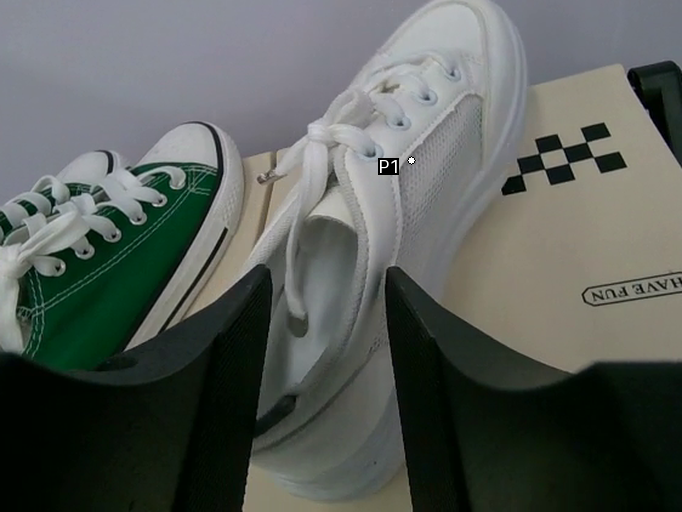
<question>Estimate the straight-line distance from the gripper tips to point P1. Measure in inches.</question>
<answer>around 2.1 inches</answer>
